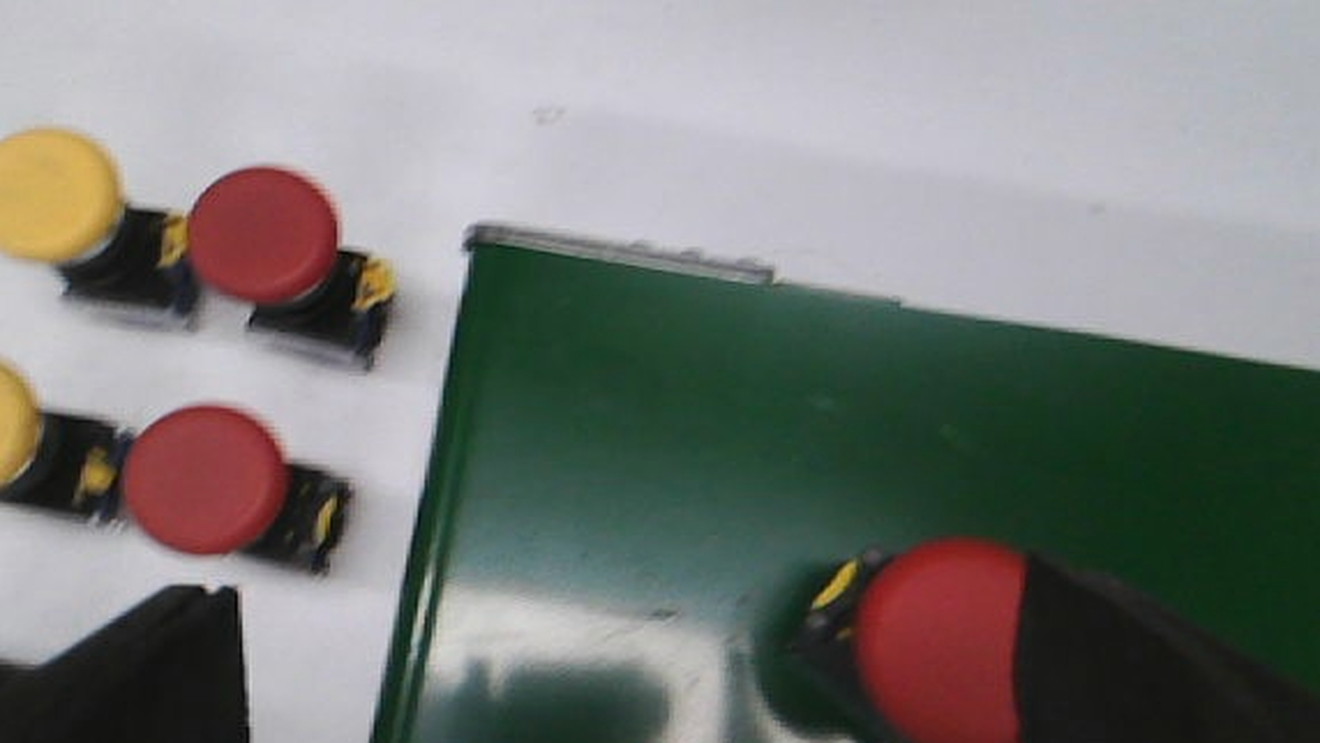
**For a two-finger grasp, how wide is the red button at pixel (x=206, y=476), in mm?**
It's about 38 millimetres across.

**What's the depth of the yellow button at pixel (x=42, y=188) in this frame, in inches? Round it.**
11 inches.

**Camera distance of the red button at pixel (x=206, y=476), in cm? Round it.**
Somewhere near 27 centimetres.

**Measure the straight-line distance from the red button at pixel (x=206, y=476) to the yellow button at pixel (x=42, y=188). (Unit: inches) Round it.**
roughly 3 inches

